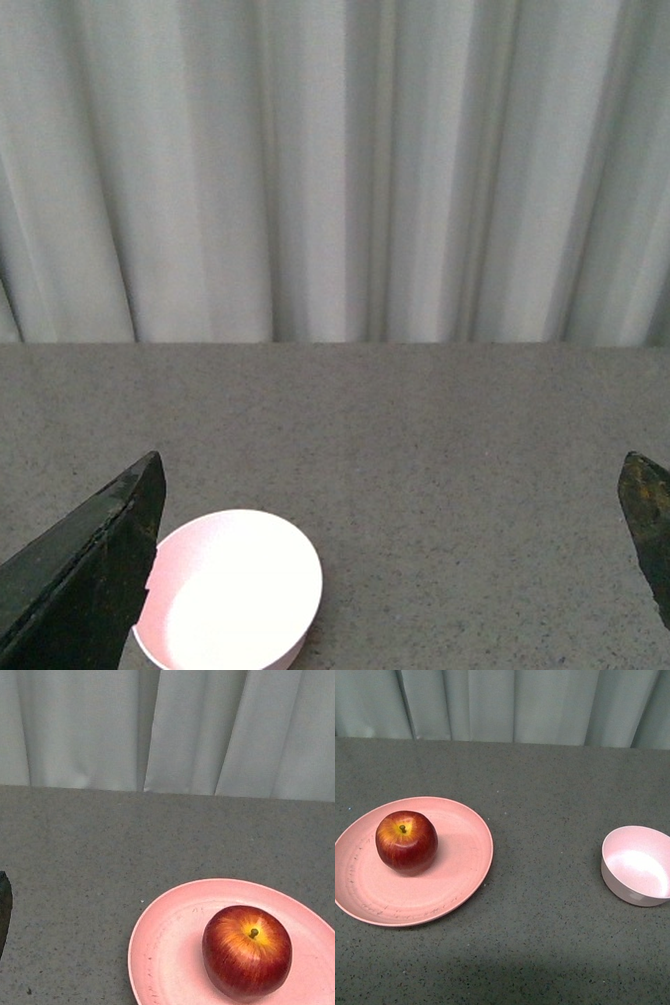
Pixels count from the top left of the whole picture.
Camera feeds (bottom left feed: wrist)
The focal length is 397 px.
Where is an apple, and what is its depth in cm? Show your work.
Location: (246, 951)
Edge pixels: (247, 906), (247, 1002)
Size in pixels = 1002 - 906 = 96 px
Actual size ≈ 8.3 cm
Depth = focal length × actual size / size in pixels = 397 × 8.3 / 96 = 34.3 cm
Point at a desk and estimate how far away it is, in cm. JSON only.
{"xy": [56, 859], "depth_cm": 53.0}
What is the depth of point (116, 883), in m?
0.50
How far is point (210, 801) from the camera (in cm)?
68.1
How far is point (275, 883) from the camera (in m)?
0.52
